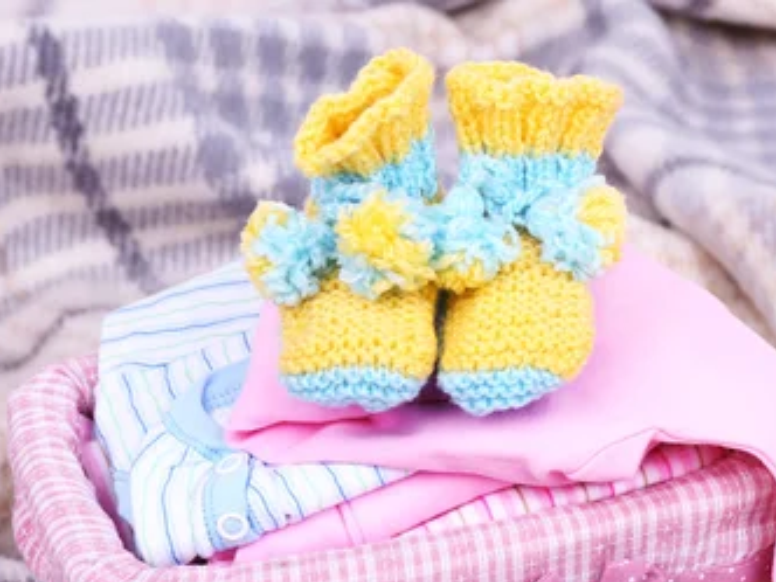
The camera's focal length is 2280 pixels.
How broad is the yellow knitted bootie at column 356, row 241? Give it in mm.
Around 55 millimetres.
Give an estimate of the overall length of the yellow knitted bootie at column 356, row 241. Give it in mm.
Around 104 millimetres.
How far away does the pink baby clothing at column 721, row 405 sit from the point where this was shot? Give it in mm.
Around 702 millimetres.
